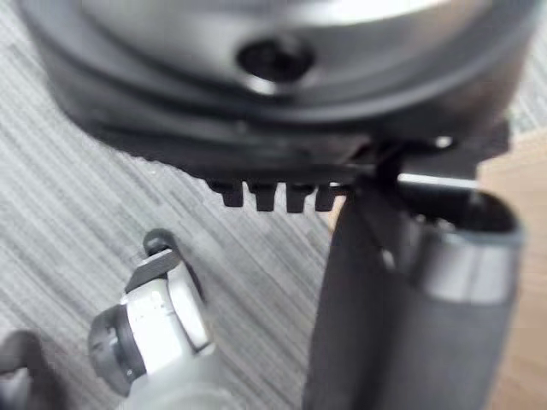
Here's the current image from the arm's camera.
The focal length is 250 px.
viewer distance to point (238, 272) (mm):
603
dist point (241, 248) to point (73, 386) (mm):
432
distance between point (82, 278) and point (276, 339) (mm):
442
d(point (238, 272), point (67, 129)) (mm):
463
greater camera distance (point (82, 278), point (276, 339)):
point (276, 339)
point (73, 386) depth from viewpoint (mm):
509
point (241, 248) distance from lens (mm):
606
